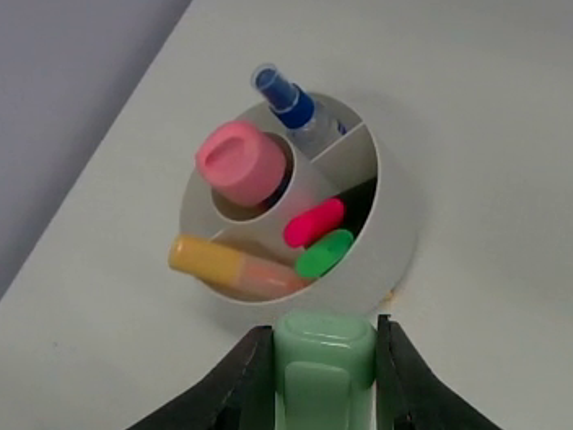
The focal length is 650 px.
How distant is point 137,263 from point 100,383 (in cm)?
10.7

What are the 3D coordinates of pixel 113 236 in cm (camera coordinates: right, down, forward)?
(-15.8, 2.1, 60.8)

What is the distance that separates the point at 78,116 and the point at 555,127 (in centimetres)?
46.9

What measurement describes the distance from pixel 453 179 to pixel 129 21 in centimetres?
39.6

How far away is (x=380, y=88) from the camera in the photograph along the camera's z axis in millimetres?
520

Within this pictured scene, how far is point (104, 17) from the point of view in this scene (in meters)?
0.662

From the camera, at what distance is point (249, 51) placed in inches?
24.17

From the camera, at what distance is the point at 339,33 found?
566 millimetres

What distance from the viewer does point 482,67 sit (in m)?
0.478

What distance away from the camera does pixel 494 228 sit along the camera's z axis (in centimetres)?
42.3

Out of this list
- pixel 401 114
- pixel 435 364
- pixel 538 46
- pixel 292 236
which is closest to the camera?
pixel 292 236

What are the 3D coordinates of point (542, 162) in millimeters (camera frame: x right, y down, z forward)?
(174, -36, 424)

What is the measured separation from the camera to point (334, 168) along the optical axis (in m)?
0.411

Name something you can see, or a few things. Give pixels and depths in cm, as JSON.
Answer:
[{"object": "white cup", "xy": [394, 209], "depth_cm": 39.0}, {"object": "mint-green marker cap", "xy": [324, 390], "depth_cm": 14.2}]

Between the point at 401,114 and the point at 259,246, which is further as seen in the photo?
the point at 401,114

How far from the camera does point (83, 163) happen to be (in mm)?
704

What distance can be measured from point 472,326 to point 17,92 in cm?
46.9

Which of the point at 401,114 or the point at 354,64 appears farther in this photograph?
the point at 354,64
